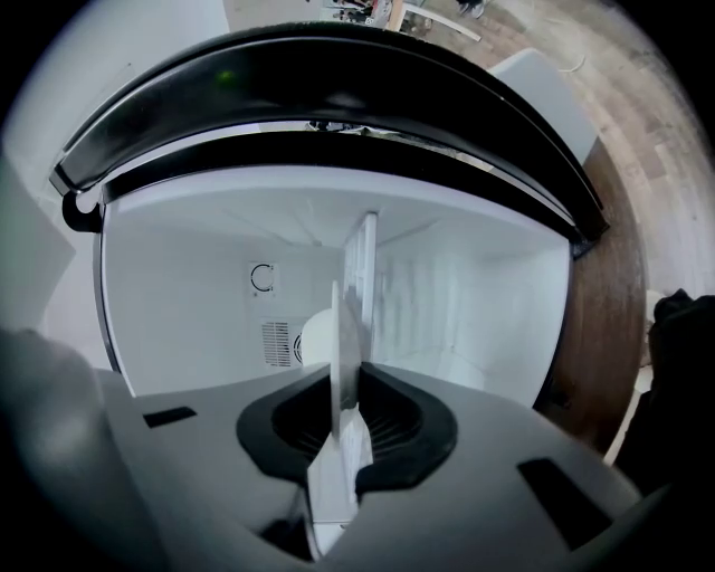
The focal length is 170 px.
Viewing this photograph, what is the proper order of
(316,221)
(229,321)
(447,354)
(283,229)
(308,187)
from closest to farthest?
(308,187) → (316,221) → (283,229) → (229,321) → (447,354)

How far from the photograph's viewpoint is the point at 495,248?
0.549 ft

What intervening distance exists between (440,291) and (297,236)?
27.0 centimetres

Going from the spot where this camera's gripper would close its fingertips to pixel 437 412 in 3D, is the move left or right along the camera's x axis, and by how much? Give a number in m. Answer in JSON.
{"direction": "right", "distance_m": 0.039}

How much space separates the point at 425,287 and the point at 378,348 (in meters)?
0.145

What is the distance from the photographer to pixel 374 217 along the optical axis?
9.6 centimetres

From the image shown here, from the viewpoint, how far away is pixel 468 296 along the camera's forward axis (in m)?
0.258

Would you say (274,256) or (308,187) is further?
(274,256)

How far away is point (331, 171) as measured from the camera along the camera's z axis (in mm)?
68

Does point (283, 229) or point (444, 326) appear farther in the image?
point (444, 326)

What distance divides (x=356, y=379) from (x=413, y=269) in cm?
24.2

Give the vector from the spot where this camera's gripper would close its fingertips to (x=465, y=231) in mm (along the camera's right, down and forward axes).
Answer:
(96, -95, 13)

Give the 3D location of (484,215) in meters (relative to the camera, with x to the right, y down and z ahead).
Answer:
(0.079, -0.042, 0.085)

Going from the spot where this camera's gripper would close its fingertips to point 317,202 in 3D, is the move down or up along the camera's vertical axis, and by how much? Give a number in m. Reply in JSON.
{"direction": "up", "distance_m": 0.097}

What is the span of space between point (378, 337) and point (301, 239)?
21.8 centimetres

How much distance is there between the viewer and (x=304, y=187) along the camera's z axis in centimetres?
6.9

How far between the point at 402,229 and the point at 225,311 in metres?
0.311

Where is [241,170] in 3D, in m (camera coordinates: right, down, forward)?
(-0.053, -0.053, 0.061)

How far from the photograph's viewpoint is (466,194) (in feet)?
0.258

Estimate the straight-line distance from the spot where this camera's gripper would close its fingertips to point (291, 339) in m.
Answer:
0.209

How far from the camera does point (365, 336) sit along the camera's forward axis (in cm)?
10.8

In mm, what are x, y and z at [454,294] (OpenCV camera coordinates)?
(188, 21, 296)

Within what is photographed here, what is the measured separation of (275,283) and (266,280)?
16 millimetres

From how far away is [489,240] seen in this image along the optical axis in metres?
0.140

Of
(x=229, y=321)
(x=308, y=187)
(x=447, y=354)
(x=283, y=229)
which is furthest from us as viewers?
(x=447, y=354)

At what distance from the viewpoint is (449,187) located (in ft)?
0.250

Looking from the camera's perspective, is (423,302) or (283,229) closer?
(283,229)
